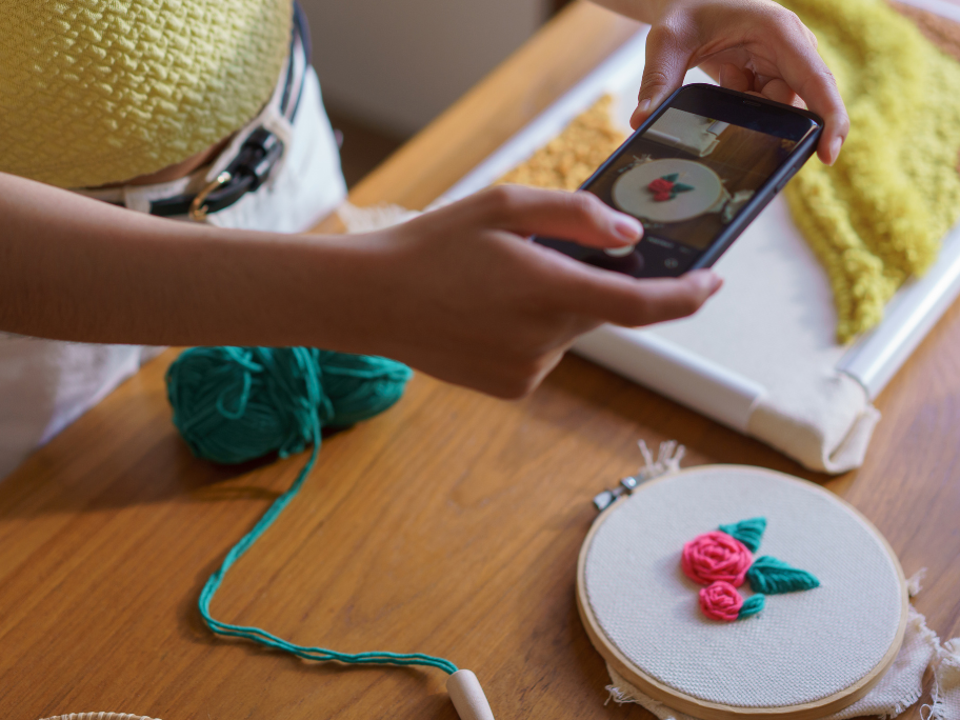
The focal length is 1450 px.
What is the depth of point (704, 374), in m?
0.87
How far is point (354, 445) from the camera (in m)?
0.87
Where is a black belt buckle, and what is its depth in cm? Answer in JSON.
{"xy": [237, 175], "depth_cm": 89.0}
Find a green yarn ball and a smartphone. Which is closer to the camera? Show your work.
Green yarn ball: at (274, 397), depth ~ 84.6 cm
Smartphone: at (696, 177), depth ~ 71.2 cm
Compare the depths: 71.2 < 84.6
Closer: smartphone
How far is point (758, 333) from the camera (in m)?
0.91
